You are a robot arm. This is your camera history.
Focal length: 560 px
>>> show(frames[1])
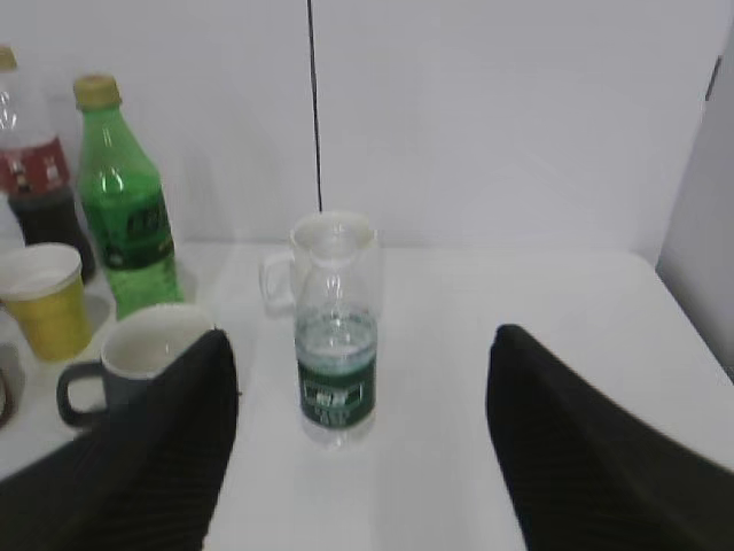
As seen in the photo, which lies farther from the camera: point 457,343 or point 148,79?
Point 148,79 is further away.
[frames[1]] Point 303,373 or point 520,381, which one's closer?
Point 520,381 is closer to the camera.
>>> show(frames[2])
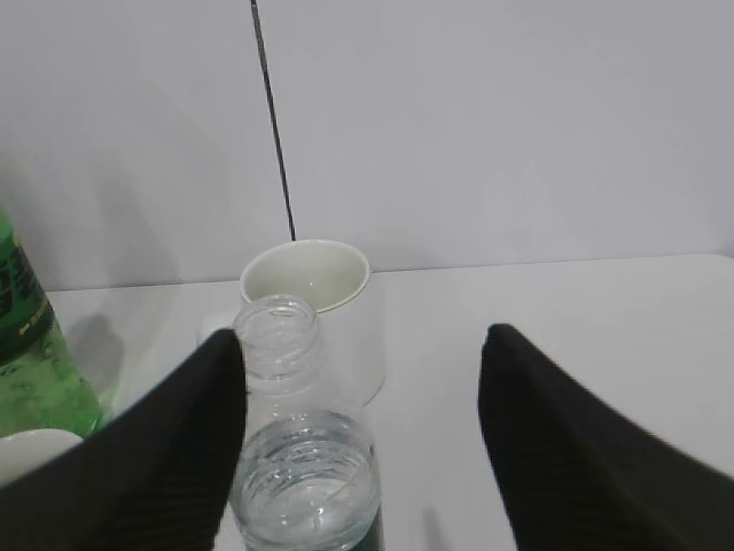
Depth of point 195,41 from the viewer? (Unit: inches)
It's about 15 inches away.
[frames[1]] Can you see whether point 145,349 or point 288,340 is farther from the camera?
The farther one is point 288,340.
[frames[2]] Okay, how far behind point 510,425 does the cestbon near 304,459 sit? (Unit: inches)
Approximately 3 inches.
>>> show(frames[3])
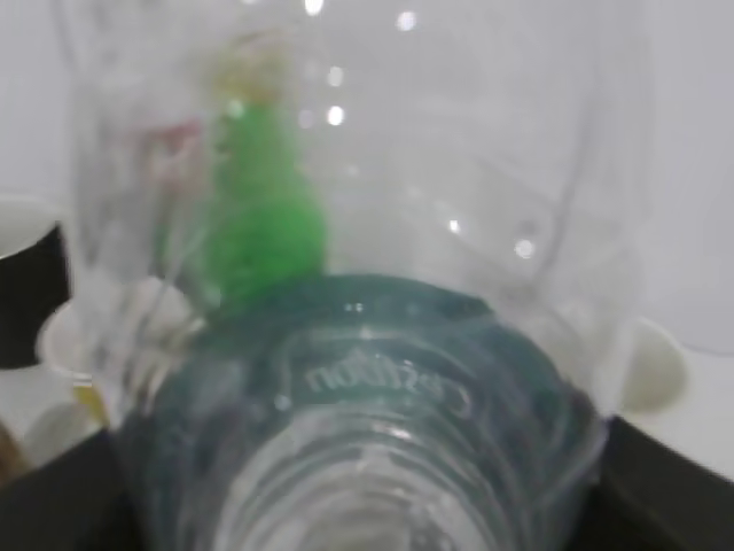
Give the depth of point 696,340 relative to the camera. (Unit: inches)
Looks like 16 inches.
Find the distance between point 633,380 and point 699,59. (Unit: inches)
My estimate is 7 inches.
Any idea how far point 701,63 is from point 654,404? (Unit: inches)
It's about 7 inches.
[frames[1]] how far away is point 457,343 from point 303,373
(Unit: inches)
About 7 inches apart.
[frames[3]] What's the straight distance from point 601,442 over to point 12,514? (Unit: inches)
Close to 3 inches.
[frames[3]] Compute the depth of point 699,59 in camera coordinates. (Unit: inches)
About 12 inches.
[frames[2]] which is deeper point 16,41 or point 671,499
Point 16,41, I'd say.
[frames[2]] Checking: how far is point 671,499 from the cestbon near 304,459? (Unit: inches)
Approximately 6 inches.
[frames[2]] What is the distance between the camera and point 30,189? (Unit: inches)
Close to 18 inches.
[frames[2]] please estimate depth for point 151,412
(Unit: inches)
3 inches.
